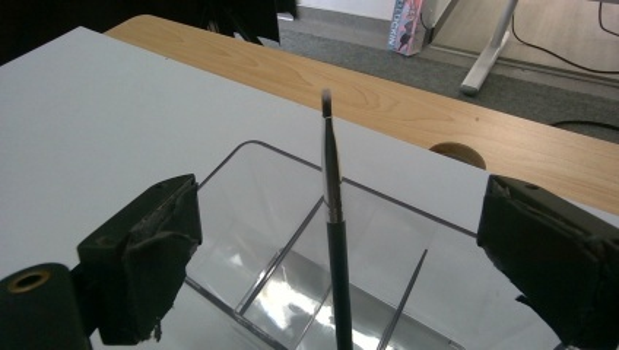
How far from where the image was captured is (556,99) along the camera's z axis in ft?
4.014

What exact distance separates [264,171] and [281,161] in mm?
13

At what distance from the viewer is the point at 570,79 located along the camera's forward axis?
1.291m

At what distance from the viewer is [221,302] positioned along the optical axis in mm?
196

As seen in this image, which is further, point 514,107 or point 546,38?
point 546,38

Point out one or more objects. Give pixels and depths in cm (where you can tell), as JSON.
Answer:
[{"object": "thin dark brush", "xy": [332, 175], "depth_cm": 11.3}, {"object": "clear acrylic organizer", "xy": [241, 219]}]

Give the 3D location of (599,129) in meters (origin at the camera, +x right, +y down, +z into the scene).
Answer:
(1.031, -0.162, 1.120)

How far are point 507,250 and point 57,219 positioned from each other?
0.302 m

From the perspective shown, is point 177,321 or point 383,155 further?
point 383,155

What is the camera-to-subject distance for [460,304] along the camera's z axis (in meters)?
0.180

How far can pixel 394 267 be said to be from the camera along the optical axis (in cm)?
19.5

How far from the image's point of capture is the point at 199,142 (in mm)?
291

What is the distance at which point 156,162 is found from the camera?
279 millimetres

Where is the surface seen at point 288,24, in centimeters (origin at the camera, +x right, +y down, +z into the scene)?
(-11.5, -84.1, 176.5)

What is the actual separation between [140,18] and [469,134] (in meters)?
0.529

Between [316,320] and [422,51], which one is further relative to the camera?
[422,51]

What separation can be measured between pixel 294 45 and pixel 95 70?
136.3 centimetres

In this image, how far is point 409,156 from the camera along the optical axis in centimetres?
25.7
